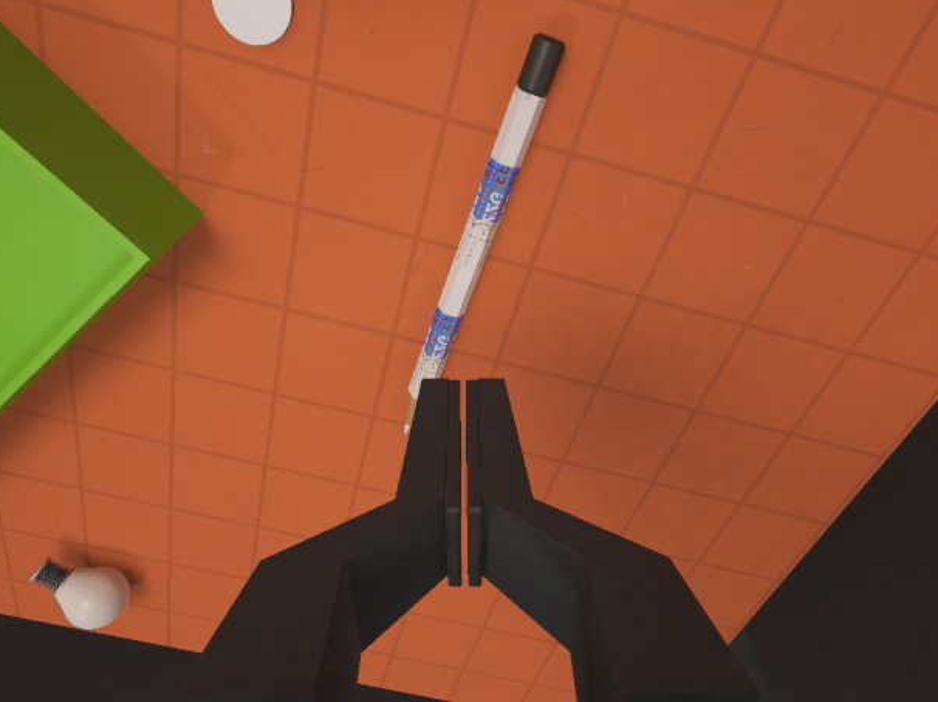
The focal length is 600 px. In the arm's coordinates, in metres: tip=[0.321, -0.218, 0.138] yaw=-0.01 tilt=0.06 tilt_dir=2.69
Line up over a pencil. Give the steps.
Pencil: pixel (488, 206)
Spot straight below the gripper: (476, 222)
Gap right in the picture ≈ 0.003 m
Gap up in the picture ≈ 0.005 m
Picture right, in the arm's axes = (cos(yaw), sin(yaw)) = (cos(-0.01), sin(-0.01)) = (1.000, -0.010)
Picture up, in the arm's axes = (-sin(yaw), cos(yaw)) = (0.010, 1.000)
Move = gap right × picture right + gap up × picture up = 0.003 × (1.000, -0.010) + 0.005 × (0.010, 1.000) = (0.003, 0.005) m
Target = tip + move = (0.321, -0.218) + (0.003, 0.005) = (0.324, -0.213) m
Distance to move = √(0.003² + 0.005²) = 0.006 m
Already lined up (within 0.02 m)? 0.006 < 0.02, so yes
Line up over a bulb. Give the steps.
Bulb: pixel (85, 592)
Spot straight below the gripper: (476, 222)
Gap right in the picture ≈ -0.165 m
Gap up in the picture ≈ -0.164 m
Picture right, in the arm's axes = (cos(yaw), sin(yaw)) = (cos(-0.01), sin(-0.01)) = (1.000, -0.010)
Picture up, in the arm's axes = (-sin(yaw), cos(yaw)) = (0.010, 1.000)
Move = gap right × picture right + gap up × picture up = -0.165 × (1.000, -0.010) + (-0.164) × (0.010, 1.000) = (-0.167, -0.162) m
Target = tip + move = (0.321, -0.218) + (-0.167, -0.162) = (0.154, -0.380) m
Distance to move = √((-0.167)² + (-0.162)²) = 0.233 m
Already lined up (within 0.02 m)? 0.233 ≥ 0.02, so no
